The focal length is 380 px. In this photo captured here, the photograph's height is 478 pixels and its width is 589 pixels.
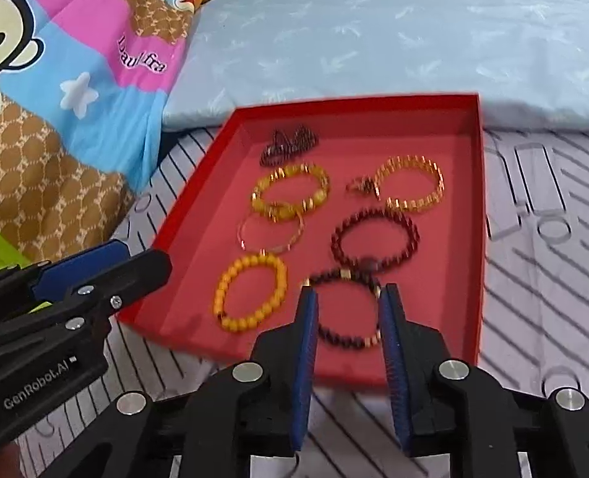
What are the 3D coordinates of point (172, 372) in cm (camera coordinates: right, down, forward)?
(-9.6, 10.3, 27.5)

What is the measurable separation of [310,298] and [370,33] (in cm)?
41.0

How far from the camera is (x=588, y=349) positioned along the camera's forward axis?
177mm

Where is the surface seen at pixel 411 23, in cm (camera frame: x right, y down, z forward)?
(13.8, -26.5, 40.2)

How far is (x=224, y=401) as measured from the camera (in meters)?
0.073

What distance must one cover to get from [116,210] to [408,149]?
335 mm

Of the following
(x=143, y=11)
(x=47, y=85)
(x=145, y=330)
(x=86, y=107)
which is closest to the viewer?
(x=145, y=330)

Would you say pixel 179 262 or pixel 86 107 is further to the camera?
pixel 86 107

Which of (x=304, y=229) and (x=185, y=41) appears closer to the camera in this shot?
(x=304, y=229)

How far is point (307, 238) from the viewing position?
0.307 meters

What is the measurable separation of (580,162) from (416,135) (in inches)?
6.04

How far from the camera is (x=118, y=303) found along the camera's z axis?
0.141 metres

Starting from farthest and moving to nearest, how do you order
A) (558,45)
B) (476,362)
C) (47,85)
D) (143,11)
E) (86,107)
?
(143,11) → (86,107) → (47,85) → (558,45) → (476,362)

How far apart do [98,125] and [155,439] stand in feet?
1.612

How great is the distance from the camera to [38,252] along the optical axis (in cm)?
38.4

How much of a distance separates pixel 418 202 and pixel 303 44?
0.941 ft

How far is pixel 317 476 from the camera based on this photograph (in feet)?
0.651

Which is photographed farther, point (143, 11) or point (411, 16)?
point (143, 11)

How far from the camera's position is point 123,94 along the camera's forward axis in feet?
1.590

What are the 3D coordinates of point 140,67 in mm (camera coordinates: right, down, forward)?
(-240, -250, 505)

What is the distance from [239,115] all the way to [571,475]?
391 millimetres

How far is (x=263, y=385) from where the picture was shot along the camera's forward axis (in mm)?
79

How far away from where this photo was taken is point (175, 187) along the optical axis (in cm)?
41.1
